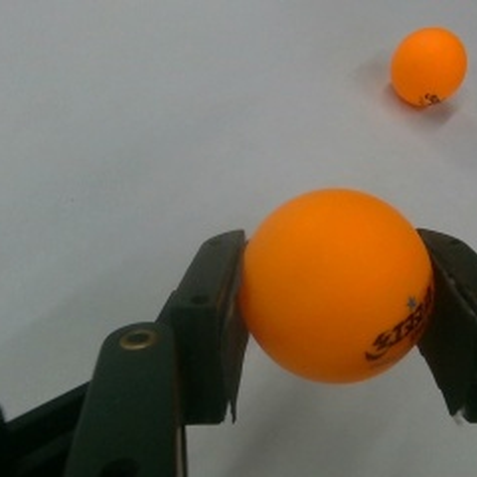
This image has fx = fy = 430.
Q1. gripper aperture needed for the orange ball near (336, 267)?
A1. 32 mm

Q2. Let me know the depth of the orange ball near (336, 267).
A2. 66 mm

